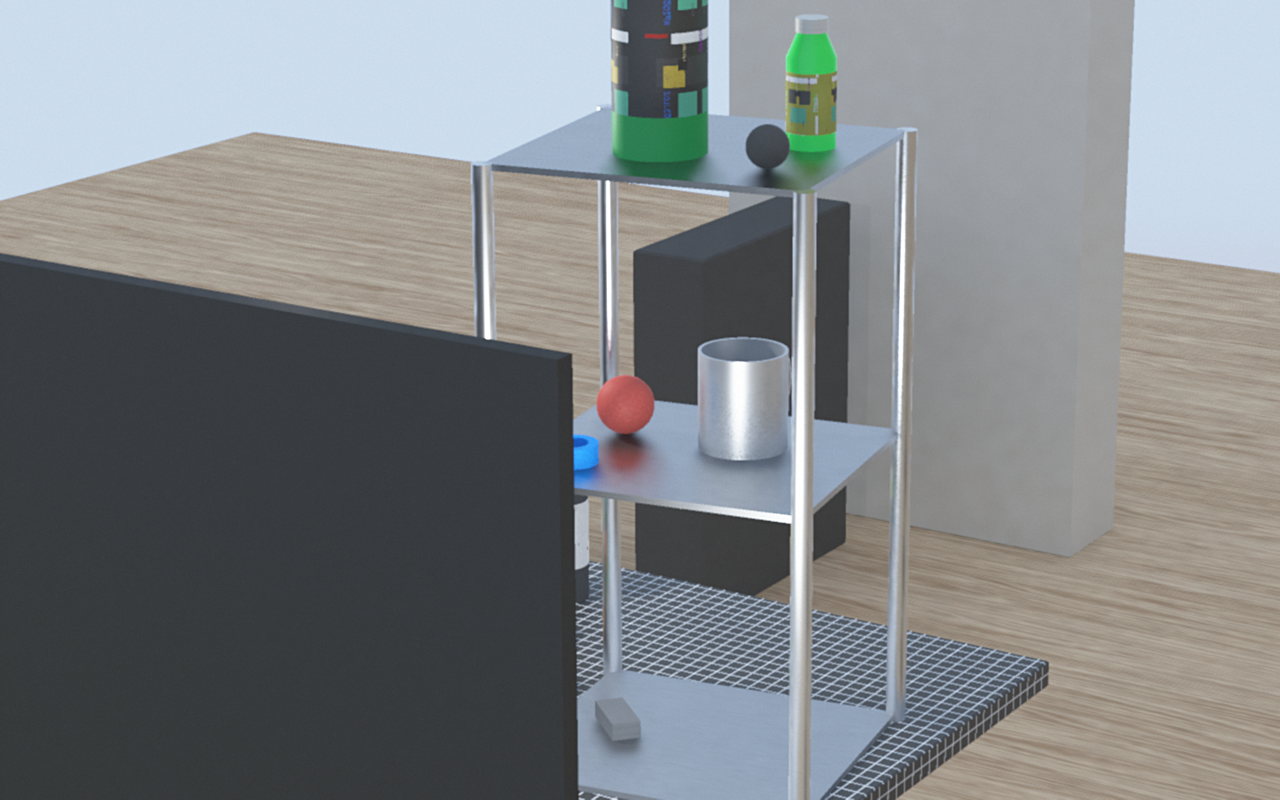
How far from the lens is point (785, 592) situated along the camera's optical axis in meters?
5.290

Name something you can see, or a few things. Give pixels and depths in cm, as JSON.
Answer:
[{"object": "bottle", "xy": [811, 86], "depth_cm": 267.6}, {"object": "mug", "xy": [743, 398], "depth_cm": 276.7}]

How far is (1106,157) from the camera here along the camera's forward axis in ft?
17.402

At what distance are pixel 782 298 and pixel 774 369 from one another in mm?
2424

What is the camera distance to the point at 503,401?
7.372ft

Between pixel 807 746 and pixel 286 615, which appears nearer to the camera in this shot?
pixel 286 615

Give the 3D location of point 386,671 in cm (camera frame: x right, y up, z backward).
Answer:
(-20.4, -21.9, -238.3)

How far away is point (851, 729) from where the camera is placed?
291.8 centimetres

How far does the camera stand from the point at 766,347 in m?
2.831

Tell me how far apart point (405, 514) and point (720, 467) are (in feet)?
1.663

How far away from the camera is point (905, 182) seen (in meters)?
2.790

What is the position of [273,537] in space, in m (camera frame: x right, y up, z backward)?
(-0.299, -0.112, -2.415)

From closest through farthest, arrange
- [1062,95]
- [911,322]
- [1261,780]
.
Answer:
[911,322]
[1261,780]
[1062,95]

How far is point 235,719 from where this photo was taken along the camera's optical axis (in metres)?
2.492

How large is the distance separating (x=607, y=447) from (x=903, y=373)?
29.4 centimetres

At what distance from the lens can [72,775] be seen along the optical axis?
8.603ft

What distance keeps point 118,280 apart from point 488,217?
37.4 centimetres

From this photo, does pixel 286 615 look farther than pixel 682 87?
No
